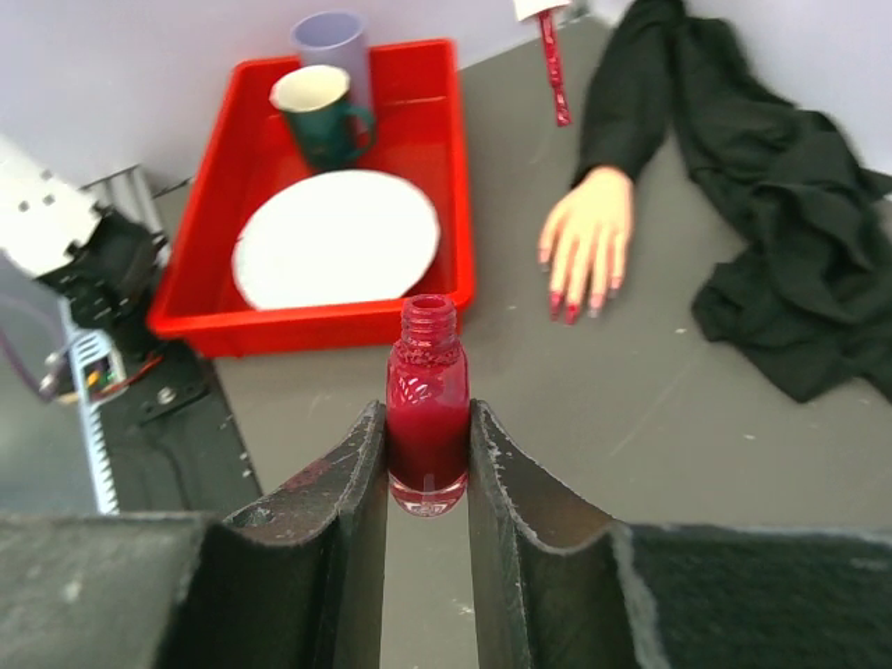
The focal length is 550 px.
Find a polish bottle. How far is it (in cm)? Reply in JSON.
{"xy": [428, 367], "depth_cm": 12.1}
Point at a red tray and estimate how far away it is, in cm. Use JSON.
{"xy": [457, 197], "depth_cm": 53.2}
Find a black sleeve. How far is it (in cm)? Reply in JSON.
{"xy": [753, 167], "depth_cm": 57.8}
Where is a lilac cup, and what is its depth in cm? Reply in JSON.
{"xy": [332, 42], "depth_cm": 67.2}
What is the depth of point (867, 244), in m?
0.490
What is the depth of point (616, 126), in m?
0.620
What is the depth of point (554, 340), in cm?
52.3
